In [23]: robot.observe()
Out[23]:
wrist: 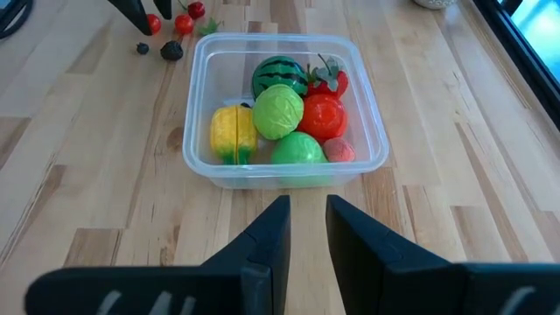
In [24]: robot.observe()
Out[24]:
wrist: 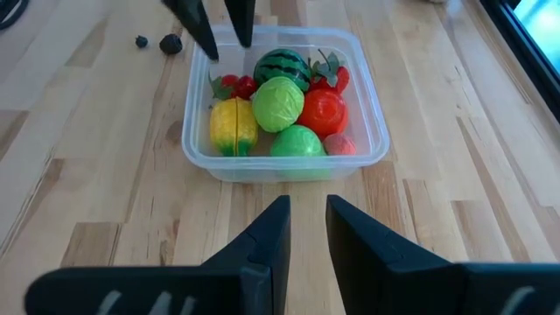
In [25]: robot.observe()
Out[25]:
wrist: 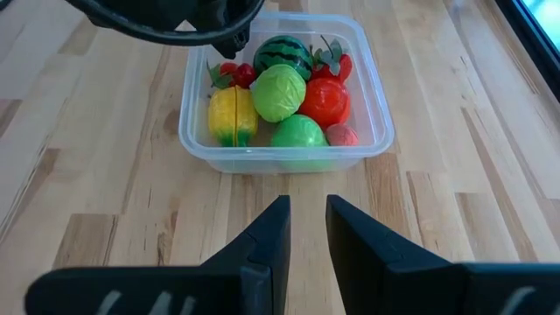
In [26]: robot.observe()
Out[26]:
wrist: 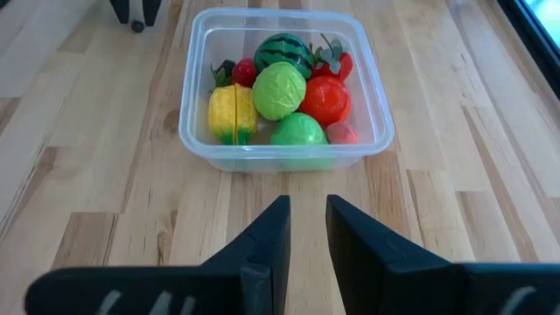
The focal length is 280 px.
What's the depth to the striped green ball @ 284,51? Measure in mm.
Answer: 275 mm
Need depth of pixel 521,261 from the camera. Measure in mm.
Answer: 262 mm
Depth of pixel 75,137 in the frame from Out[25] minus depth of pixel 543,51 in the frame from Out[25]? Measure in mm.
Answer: -127 mm
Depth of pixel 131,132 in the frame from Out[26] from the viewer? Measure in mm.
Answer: 287 mm
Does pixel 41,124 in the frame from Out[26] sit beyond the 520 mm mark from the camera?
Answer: no
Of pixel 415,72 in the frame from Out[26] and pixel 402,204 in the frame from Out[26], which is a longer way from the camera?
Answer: pixel 415,72 in the frame from Out[26]
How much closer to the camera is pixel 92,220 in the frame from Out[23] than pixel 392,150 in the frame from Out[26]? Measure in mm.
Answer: 54 mm
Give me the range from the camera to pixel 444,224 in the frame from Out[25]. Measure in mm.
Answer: 273 mm
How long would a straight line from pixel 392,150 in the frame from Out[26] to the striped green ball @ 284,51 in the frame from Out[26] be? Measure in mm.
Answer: 155 mm
